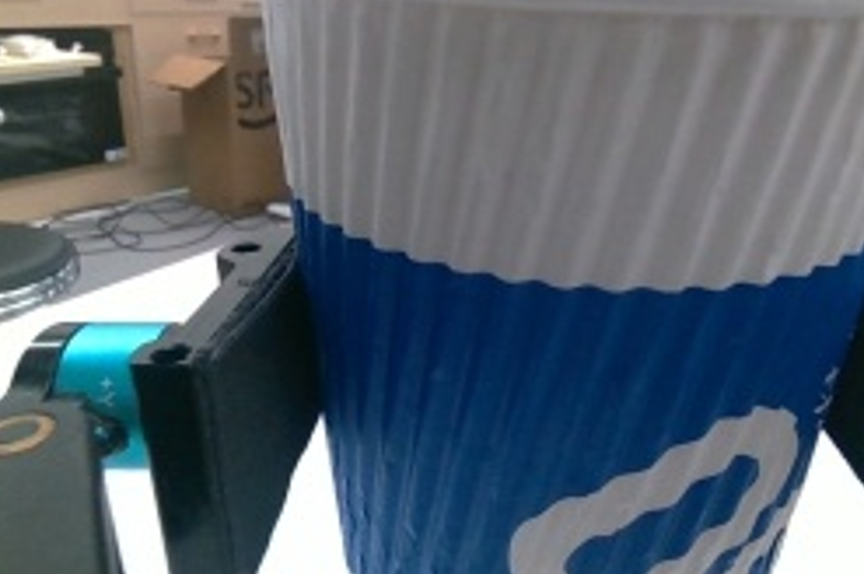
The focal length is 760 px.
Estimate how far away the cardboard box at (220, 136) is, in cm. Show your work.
Physical span ≈ 51.4 cm
Edge pixels: (209, 61), (232, 214)
Span in the image = √((232 − 209)² + (214 − 61)²) = 155 px
Depth = focal length × physical span ÷ span in the image = 760 × 51.4 ÷ 155 = 252.0 cm
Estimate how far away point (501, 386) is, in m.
0.062
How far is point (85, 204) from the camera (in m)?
2.609
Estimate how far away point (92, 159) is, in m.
2.622
